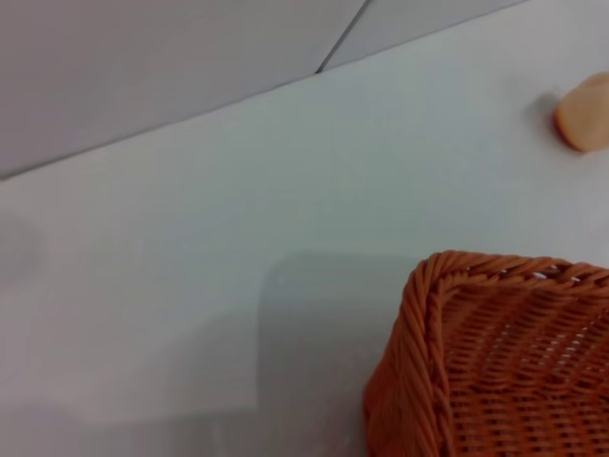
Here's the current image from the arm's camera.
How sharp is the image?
Somewhat soft and blurry

How far is the point located at [585, 113] from me, looking through this camera? A rough figure will do.
422 millimeters

Estimate how far point [454, 106] lies from point [253, 112] in the physical scene. A rough figure will do.
158 millimeters

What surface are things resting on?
They are resting on a plain, smooth white surface.

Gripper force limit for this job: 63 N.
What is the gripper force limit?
63 N

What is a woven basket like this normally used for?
Holding or carrying items

